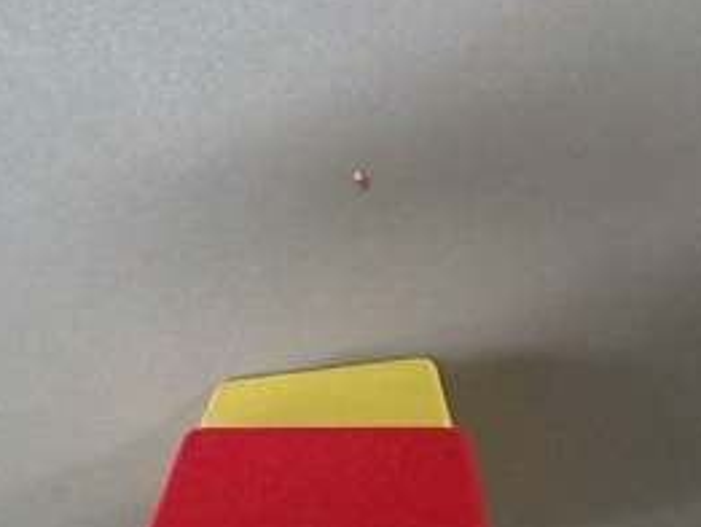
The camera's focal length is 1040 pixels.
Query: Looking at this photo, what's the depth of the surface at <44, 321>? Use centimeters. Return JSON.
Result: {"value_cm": 23.3}
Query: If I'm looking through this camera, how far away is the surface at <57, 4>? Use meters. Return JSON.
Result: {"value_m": 0.221}
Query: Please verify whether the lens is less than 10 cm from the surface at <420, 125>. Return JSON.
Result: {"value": false}
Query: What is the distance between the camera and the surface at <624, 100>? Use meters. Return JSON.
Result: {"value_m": 0.226}
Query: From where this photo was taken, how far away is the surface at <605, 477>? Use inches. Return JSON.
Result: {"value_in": 9.5}
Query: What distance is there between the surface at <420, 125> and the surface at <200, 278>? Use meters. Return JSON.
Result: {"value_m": 0.059}
